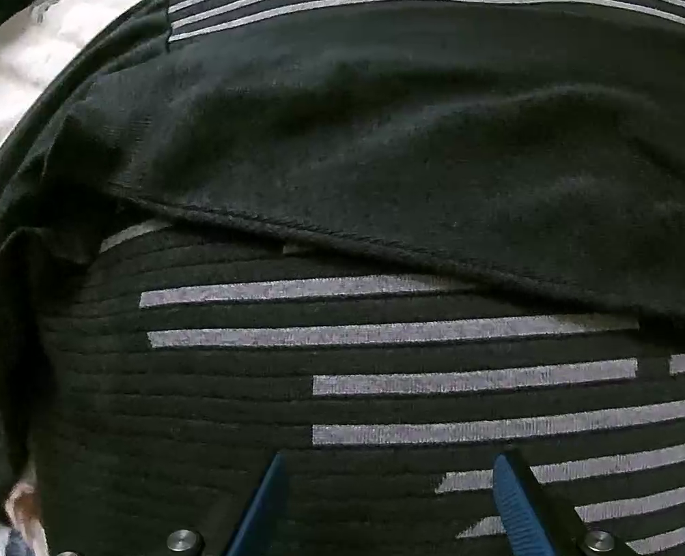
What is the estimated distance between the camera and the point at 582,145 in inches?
5.09

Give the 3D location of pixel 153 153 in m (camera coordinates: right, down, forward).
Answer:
(-0.077, -0.053, 0.155)

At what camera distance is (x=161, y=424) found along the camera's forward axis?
0.435ft

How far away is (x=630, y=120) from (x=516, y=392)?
0.375 ft

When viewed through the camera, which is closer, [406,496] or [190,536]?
[190,536]

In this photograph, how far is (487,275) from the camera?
0.12 m

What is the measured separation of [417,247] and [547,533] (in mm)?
88

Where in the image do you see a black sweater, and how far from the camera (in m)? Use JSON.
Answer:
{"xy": [461, 159], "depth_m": 0.134}

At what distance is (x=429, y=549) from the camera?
104 millimetres

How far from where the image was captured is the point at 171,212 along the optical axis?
15.1 cm

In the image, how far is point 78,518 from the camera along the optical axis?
0.12 metres

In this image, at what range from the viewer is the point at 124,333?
0.14m

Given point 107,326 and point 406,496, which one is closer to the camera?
point 406,496

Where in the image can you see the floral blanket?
(51, 22)

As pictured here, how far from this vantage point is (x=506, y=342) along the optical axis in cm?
11.9

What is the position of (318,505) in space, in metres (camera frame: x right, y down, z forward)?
(-0.009, 0.068, 0.114)

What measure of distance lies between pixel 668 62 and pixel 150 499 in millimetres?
283

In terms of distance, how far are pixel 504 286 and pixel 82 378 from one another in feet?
0.52
